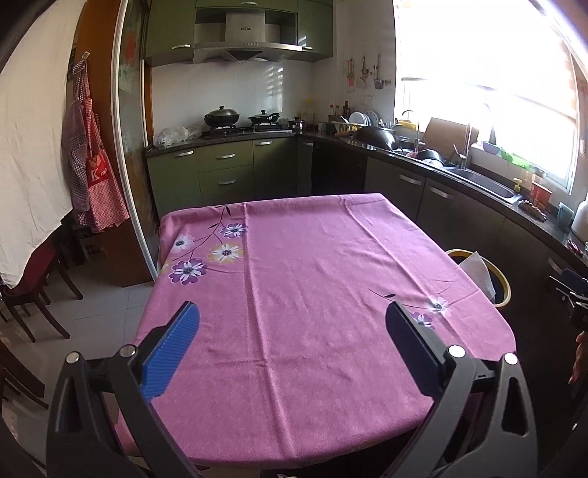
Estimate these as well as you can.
the point at (247, 216) vs the pink flowered cloth near (312, 287) closest = the pink flowered cloth near (312, 287)
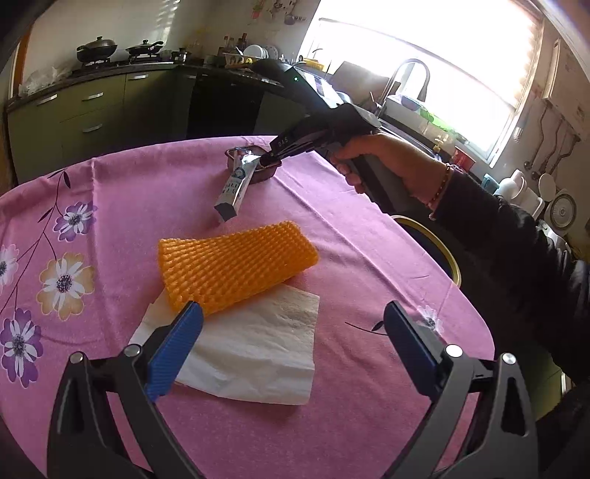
the point at (210, 342) vs the curved tap near (423, 91) closest = the point at (210, 342)
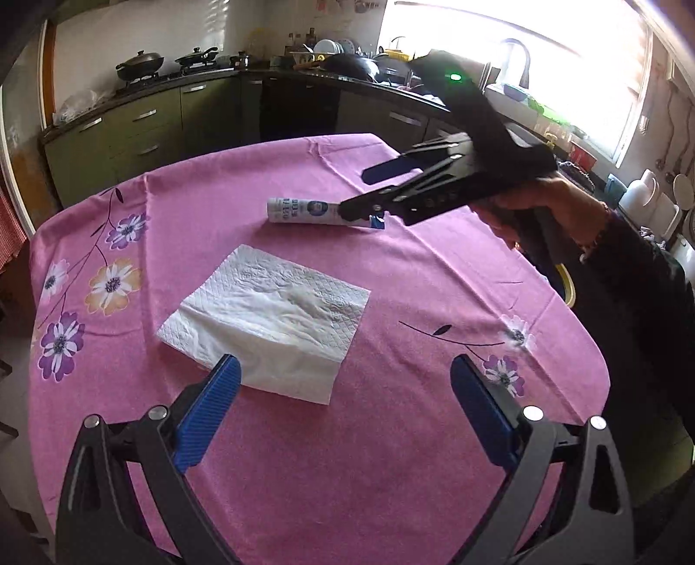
the point at (302, 354) vs the flat white embossed paper towel near (269, 322) closest = the point at (302, 354)
